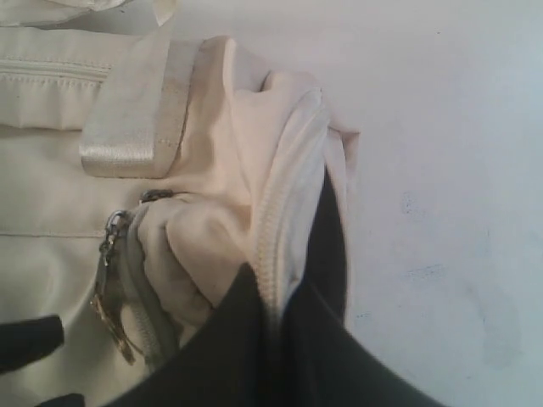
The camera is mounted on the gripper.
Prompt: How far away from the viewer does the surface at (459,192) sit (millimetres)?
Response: Approximately 315 millimetres

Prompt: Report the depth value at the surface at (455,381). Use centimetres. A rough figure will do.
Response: Approximately 30 centimetres

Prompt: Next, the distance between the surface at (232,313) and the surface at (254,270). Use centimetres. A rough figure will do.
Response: Approximately 2 centimetres

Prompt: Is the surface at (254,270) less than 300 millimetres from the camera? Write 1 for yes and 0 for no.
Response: 1

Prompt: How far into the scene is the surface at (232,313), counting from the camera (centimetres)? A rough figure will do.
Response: Approximately 9 centimetres

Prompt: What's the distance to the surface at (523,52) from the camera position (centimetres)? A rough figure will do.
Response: Approximately 33 centimetres

